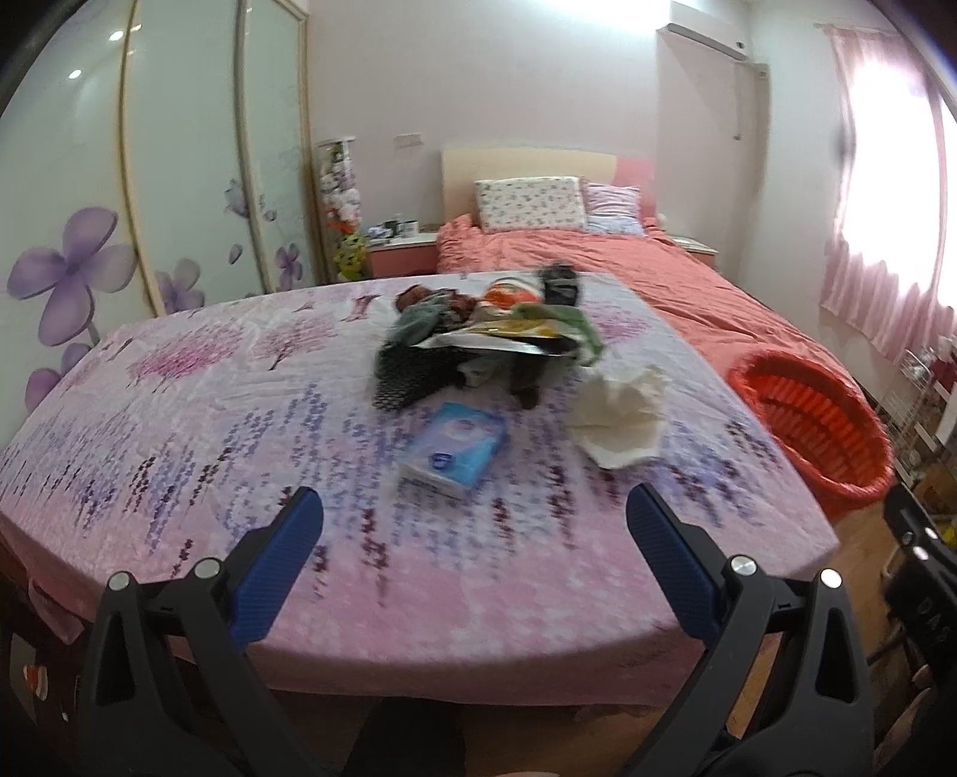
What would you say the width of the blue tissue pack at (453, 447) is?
I'd estimate 54 mm.
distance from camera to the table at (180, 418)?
296 mm or so.
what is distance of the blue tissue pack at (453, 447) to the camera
Maybe 242 mm.
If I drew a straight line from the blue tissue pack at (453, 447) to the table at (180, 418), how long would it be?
Best guess: 305 mm.
